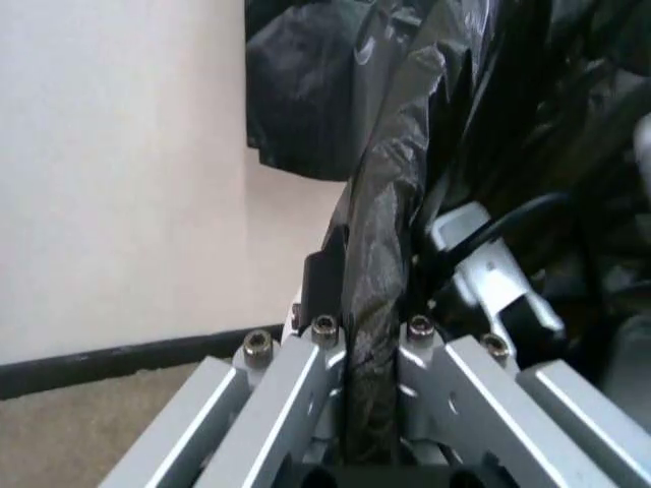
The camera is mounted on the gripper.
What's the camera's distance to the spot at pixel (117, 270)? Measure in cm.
That's 49.7cm.
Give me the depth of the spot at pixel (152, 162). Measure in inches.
The spot at pixel (152, 162) sits about 17.2in away.
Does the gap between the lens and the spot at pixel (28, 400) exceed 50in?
No
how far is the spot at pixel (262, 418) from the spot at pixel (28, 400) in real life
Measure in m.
Estimated: 0.684m.
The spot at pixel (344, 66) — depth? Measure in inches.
Roughly 13.3in.
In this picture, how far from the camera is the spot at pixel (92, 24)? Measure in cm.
It's about 35.1cm away.
